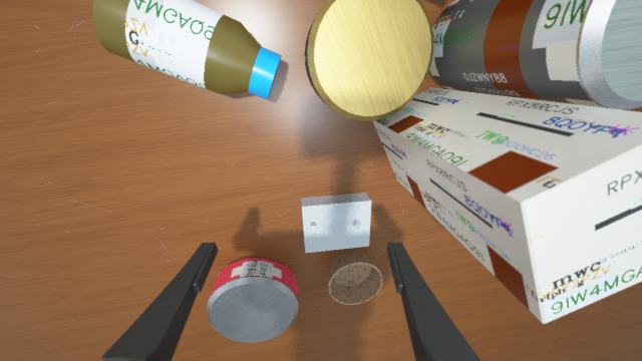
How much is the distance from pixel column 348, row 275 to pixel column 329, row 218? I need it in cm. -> 8.7
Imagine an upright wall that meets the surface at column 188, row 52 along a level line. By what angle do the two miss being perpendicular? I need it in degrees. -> 11
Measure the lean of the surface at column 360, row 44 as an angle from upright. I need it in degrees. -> 90
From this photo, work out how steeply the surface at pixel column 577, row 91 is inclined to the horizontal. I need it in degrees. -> 90
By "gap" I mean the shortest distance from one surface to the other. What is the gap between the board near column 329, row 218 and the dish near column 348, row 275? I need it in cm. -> 1.4
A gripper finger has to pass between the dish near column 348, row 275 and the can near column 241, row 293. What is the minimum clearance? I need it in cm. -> 3.1
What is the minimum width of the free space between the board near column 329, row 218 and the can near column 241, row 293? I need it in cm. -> 3.0
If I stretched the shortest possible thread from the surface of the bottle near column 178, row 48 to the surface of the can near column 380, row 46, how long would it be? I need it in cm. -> 1.6
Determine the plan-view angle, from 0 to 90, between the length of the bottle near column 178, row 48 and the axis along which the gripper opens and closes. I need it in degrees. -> 23
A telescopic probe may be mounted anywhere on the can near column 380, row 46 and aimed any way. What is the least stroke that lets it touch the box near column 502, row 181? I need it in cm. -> 0.5
